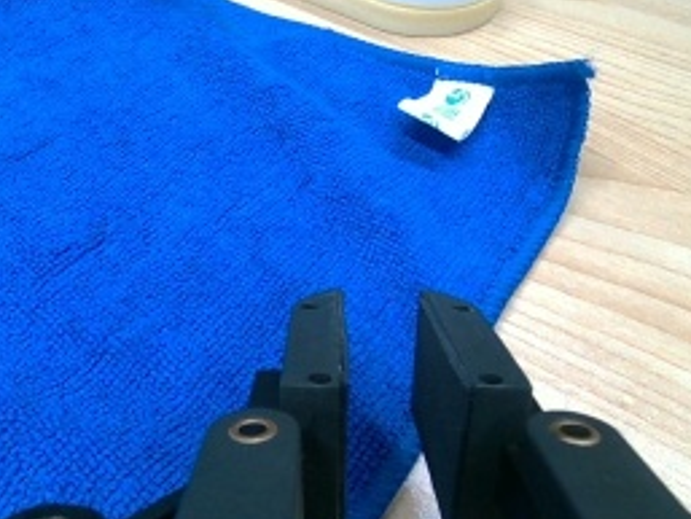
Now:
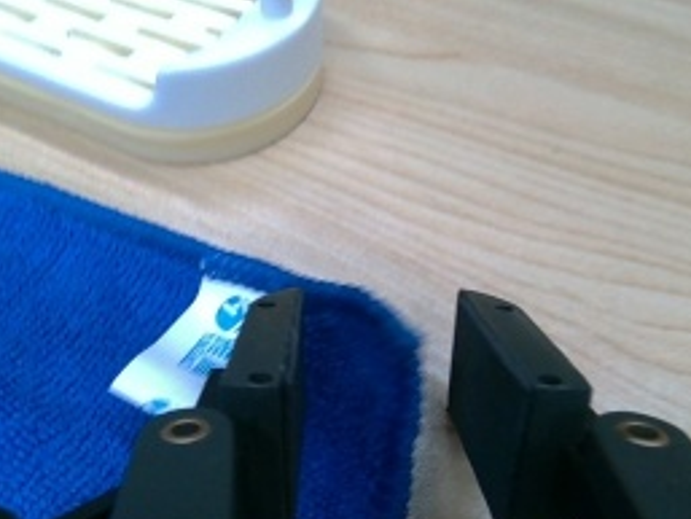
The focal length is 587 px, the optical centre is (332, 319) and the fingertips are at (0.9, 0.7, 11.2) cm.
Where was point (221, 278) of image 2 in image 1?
[449, 78]
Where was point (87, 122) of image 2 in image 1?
[350, 0]
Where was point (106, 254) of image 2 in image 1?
[369, 67]
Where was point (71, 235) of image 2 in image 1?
[346, 56]
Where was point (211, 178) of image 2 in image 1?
[430, 45]
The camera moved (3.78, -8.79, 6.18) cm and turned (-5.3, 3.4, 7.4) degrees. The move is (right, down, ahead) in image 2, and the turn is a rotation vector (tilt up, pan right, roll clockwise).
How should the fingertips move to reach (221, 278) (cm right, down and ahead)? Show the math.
Same point in image 1: (449, 78)
Lens distortion: small
Corrected for the turn = (449, 78) rotated by (5.3, -3.4, -7.4) degrees = (381, 3)
Shift in y = 3 - 278 = -275 px
Pixels from centre = 3 - 319 = -316 px
Depth = (focal length × move down - pixels from centre × move ahead) / shift = (587 × (-8.79) - (-316) × 6.18) / (-275) = (-5159.73 - (-1952.88)) / (-275) = -3206.85 / (-275) = 11.7 cm
Right of the camera = (x - centre x) × depth / focal length = (221 - 332) × 11.7 / 587 = -2.2 cm
Down from the camera = (y - centre y) × depth / focal length = (278 - 319) × 11.7 / 587 = -0.8 cm
Offset = (right, down, depth) - fingertips = (-2.2, -0.8, 11.7) - (0.9, 0.7, 11.2) = (-3.1, -1.5, 0.5) cm
Between the fingers? maybe
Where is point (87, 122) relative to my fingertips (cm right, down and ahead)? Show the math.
Same point in image 1: (350, 0)
Lens distortion: small
Corrected for the turn = (350, 0) rotated by (5.3, -3.4, -7.4) degrees = (268, -72)
Shift in y = -72 - 122 = -194 px
Pixels from centre = -72 - 319 = -391 px
Depth = (focal length × move down - pixels from centre × move ahead) / shift = (587 × (-8.79) - (-391) × 6.18) / (-194) = (-5159.73 - (-2416.38)) / (-194) = -2743.35 / (-194) = 14.1 cm
Right of the camera = (x - centre x) × depth / focal length = (87 - 332) × 14.1 / 587 = -5.9 cm
Down from the camera = (y - centre y) × depth / focal length = (122 - 319) × 14.1 / 587 = -4.7 cm
Offset = (right, down, depth) - fingertips = (-5.9, -4.7, 14.1) - (0.9, 0.7, 11.2) = (-6.8, -5.4, 2.9) cm
Between the fingers? no
